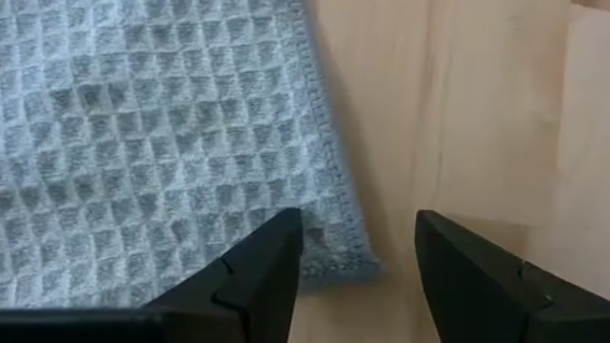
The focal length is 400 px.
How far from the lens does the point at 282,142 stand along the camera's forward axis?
0.107 metres

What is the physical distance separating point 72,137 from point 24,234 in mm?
27

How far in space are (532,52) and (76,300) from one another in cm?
14.0

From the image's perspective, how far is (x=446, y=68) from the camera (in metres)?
0.111

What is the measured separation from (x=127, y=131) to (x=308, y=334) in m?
0.071

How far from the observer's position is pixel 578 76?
0.369ft

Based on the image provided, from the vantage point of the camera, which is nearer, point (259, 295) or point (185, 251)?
point (259, 295)

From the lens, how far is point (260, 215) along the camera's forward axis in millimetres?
106

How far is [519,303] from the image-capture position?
0.059 metres

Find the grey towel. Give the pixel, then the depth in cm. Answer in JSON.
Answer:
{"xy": [113, 119], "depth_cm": 10.6}

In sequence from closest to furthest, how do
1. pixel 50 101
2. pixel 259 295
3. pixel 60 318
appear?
pixel 60 318
pixel 259 295
pixel 50 101

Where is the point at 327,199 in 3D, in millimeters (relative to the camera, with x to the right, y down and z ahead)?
(6, 7, 106)

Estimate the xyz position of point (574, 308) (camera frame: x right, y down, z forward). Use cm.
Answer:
(3.9, 2.0, 5.7)

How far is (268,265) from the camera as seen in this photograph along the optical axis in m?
0.073

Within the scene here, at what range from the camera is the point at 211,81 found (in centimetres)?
10.7

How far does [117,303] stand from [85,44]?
66mm

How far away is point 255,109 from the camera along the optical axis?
107 millimetres

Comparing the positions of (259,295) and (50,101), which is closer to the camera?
(259,295)
